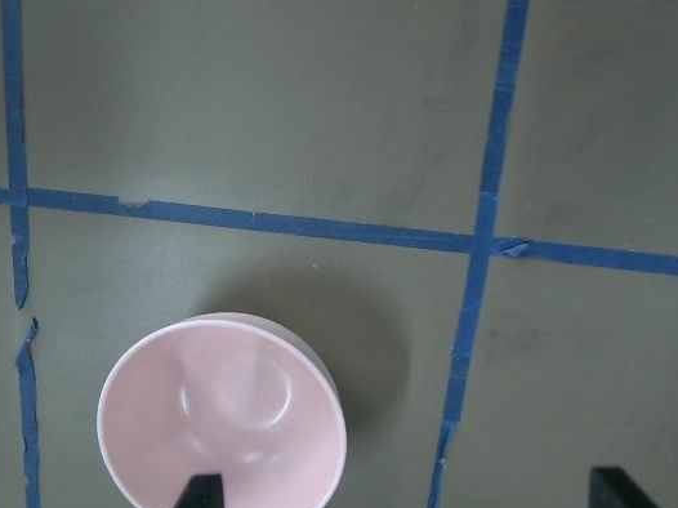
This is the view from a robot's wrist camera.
Distance of the spot at (65, 115) from the lens in inches? Round it. Answer in a sentence.
Answer: It's 12in away.
How much is the distance from the spot at (65, 115) to the spot at (352, 165) in inches? Round it. Tell me briefly.
Answer: About 6in, straight-line.
The spot at (294, 386): less than 24in from camera?
Answer: yes
The spot at (352, 165) is how far from the camera in inches? Round it. Tell me briefly.
Answer: 12in from the camera.
Estimate the true distance between the spot at (44, 47) and the spot at (294, 386). (Unit: inches) Round it. Tell me briefly.
Answer: roughly 8in
depth from camera for the spot at (264, 275)
(Unit: inches) Round it. Answer in a sentence.
Answer: It's roughly 12in from the lens.
So how far away from us is the spot at (259, 294) in this picture in inches? Round it. Answer in a sentence.
Answer: The camera is 13in from the spot at (259, 294).
How far is the spot at (44, 47) from where the picture was taken in inches? Round it. Tell me briefly.
Answer: Depth: 12in.
